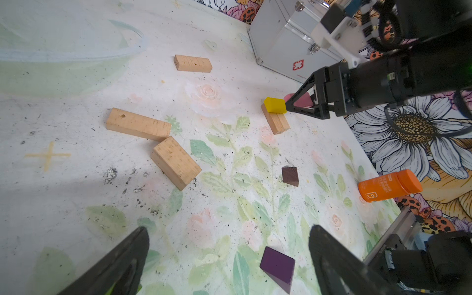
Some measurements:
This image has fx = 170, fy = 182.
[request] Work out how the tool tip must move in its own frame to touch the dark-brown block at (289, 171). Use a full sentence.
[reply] It's 122 mm to the right, 111 mm down and 210 mm forward.
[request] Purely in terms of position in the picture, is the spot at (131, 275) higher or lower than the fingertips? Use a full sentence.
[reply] In the picture, the spot at (131, 275) appears lower than the fingertips.
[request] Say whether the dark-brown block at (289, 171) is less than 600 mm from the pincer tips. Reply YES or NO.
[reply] YES.
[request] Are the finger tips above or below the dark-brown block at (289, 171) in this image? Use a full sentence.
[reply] In the image, the finger tips are below the dark-brown block at (289, 171).
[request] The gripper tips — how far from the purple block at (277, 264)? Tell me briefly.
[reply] approx 183 mm
